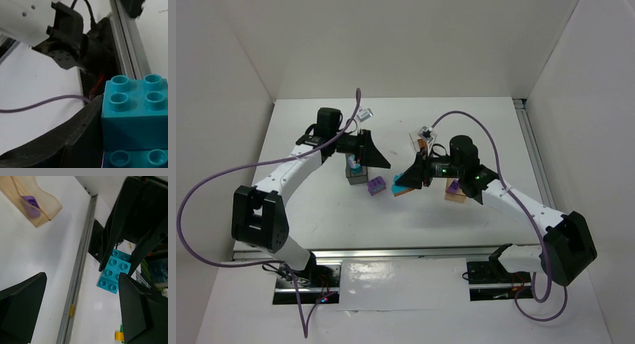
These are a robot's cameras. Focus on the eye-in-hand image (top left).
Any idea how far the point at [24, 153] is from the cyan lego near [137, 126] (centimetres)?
About 5.5 centimetres.
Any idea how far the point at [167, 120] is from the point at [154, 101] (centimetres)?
About 1.0 centimetres.
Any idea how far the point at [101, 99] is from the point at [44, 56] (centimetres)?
About 66.5 centimetres.
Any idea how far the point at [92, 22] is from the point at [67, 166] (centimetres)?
About 54.8 centimetres.
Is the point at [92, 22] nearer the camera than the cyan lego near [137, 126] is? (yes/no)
no
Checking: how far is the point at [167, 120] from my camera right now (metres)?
That's 0.118 metres.
